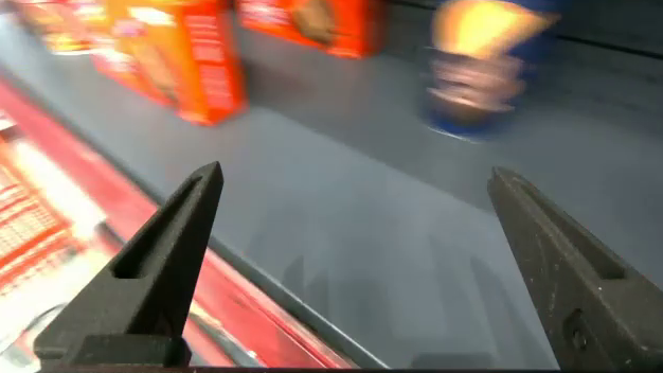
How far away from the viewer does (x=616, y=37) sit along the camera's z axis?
0.984 feet

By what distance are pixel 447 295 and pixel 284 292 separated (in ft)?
0.313

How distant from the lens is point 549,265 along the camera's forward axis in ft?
0.299

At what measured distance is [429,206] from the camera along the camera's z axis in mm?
251

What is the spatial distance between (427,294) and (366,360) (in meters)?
0.052

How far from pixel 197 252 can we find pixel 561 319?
0.322ft

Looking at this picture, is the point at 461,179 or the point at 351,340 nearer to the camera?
the point at 351,340

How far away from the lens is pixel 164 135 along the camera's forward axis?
0.310 m

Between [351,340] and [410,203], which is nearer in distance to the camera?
[351,340]

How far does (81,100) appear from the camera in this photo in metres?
0.350

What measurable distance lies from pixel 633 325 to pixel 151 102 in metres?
0.382

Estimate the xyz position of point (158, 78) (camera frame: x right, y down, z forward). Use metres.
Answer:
(-0.158, -0.098, 0.319)

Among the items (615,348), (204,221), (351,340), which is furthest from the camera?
(351,340)

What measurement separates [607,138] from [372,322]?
26.5cm

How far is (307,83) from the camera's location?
0.365 meters

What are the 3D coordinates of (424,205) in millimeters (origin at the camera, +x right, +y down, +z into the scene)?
(66, 13, 251)

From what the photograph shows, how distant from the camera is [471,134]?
30.3 centimetres

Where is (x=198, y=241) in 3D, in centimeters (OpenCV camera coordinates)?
(-3.9, 1.6, 10.2)

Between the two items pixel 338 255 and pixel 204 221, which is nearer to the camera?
pixel 204 221

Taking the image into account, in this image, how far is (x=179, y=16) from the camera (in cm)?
25.6

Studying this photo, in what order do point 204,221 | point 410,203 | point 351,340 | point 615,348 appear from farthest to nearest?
point 410,203 → point 351,340 → point 204,221 → point 615,348

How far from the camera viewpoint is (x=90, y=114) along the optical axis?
33.2 cm

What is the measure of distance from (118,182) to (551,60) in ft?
1.324
